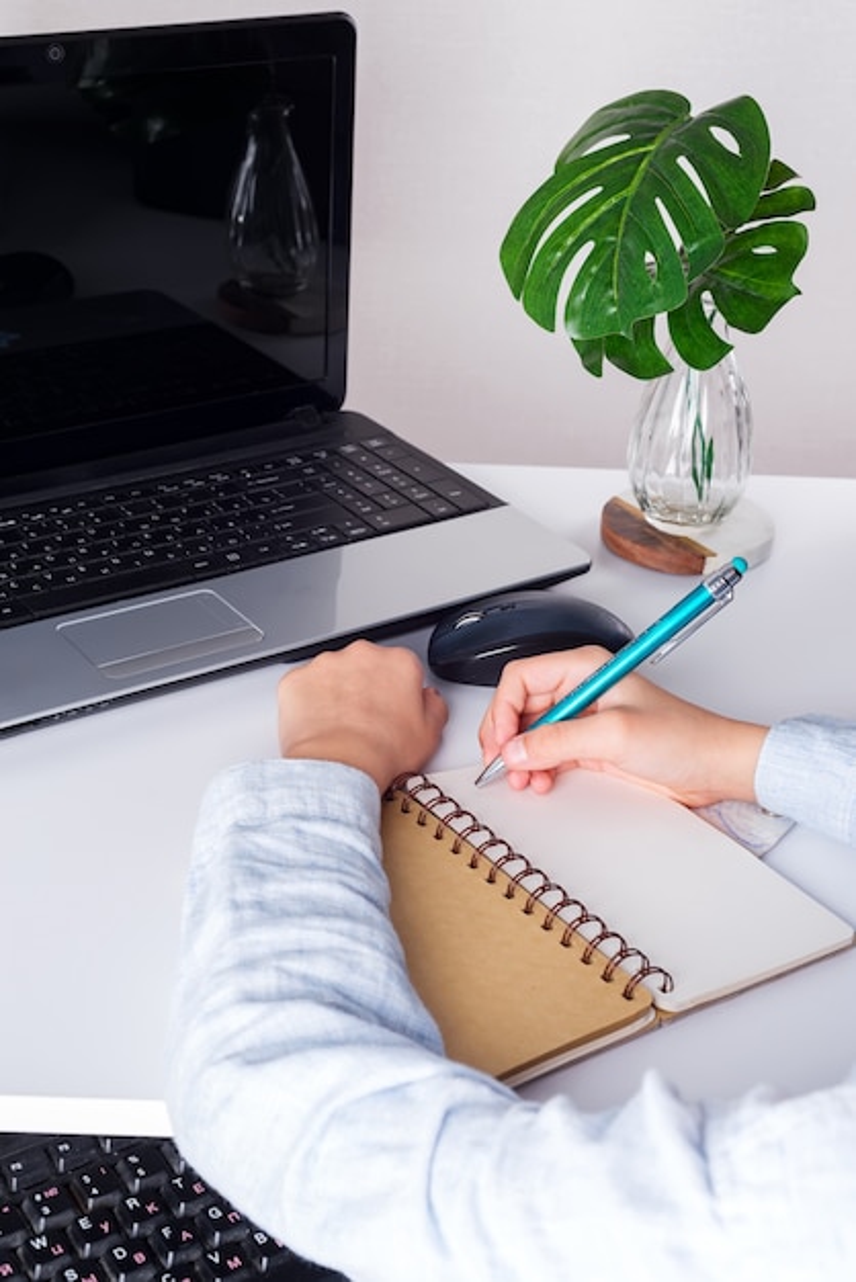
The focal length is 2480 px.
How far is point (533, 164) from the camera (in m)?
1.66
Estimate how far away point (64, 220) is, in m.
1.21
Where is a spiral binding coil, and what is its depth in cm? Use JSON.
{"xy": [527, 883], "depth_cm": 97.3}
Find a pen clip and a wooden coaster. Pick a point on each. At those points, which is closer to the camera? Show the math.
Pen clip: pixel (689, 629), depth ≈ 106.4 cm
Wooden coaster: pixel (682, 545), depth ≈ 123.9 cm
Compare the depths: 106.4 < 123.9
Closer: pen clip
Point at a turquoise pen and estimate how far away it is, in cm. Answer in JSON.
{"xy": [642, 650], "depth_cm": 104.5}
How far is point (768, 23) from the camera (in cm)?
161.0
